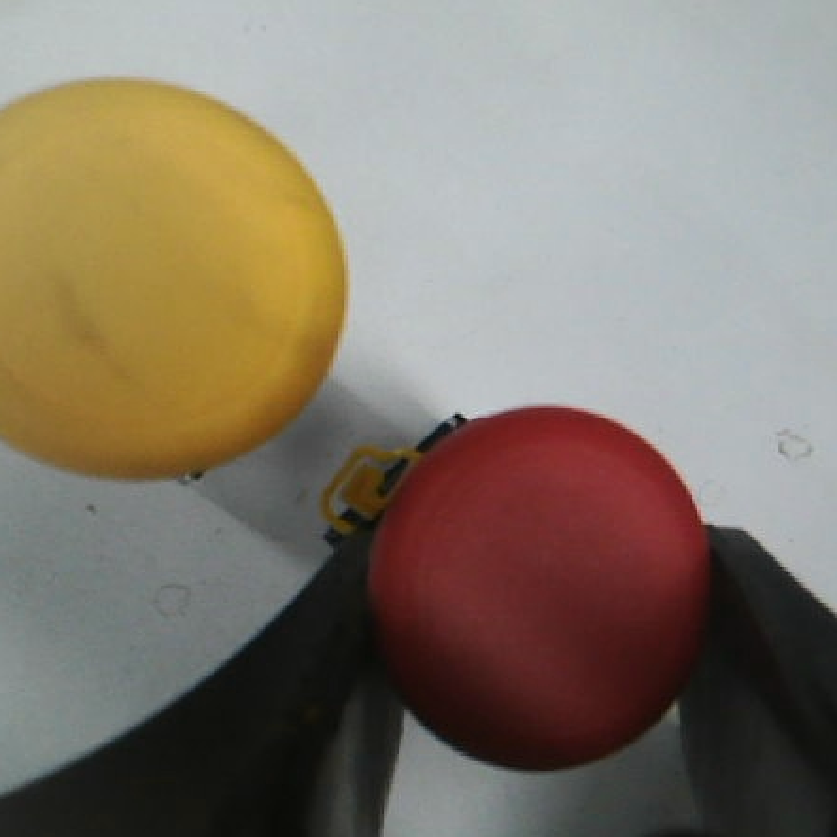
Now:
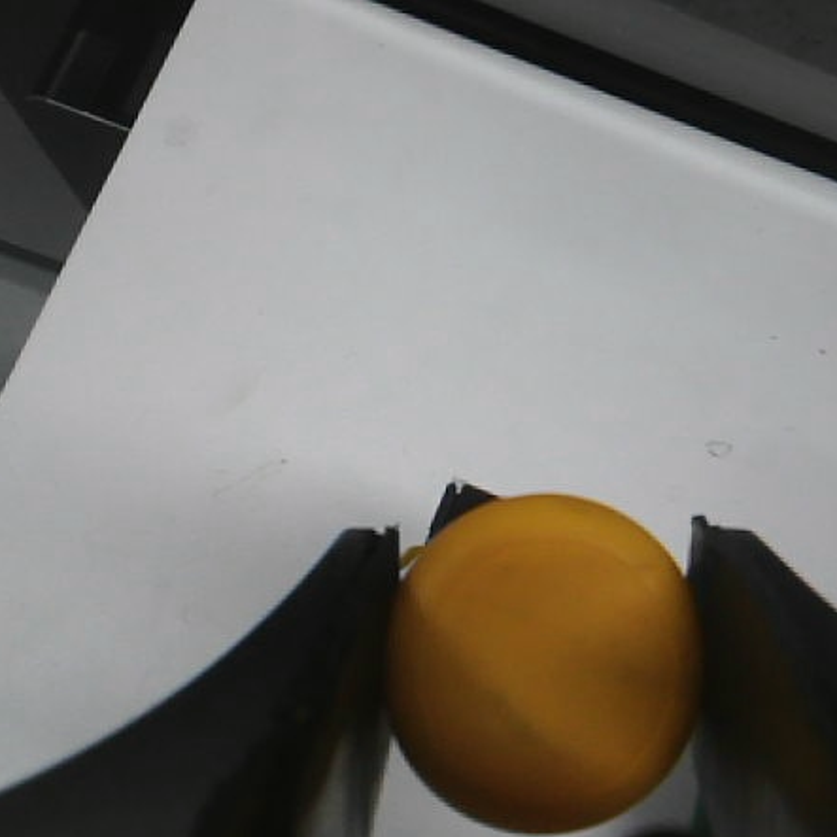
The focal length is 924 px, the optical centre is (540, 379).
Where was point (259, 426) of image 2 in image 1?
[56, 68]
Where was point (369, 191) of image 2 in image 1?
out of view
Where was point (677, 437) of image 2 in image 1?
[748, 396]
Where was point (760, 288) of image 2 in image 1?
out of view
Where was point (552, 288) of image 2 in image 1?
[653, 81]
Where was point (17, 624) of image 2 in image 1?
out of view
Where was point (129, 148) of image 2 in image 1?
out of view
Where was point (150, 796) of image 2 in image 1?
on the gripper
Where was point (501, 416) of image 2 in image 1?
[499, 249]
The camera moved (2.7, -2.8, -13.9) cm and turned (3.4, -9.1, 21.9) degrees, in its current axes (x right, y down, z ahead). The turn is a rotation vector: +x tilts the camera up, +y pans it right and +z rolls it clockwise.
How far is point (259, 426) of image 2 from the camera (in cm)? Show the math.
Match in image 1: (56, 68)
Lens distortion: small
With the camera's turn undone = (56, 68) rotated by (-3.4, 9.1, -21.9) degrees = (169, 305)
Shift in y = 305 - 426 = -121 px
Pixels from centre = 305 - 379 = -74 px
Depth = (focal length * move down - pixels from centre * move ahead) / shift = (924 * (-2.8) - (-74) * (-13.9)) / (-121) = (-2587.2 - 1028.6) / (-121) = -3615.8 / (-121) = 29.9 cm
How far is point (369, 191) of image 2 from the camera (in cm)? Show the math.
Match in image 1: out of view, so can't triangulate
Depth ~ 33.0 cm
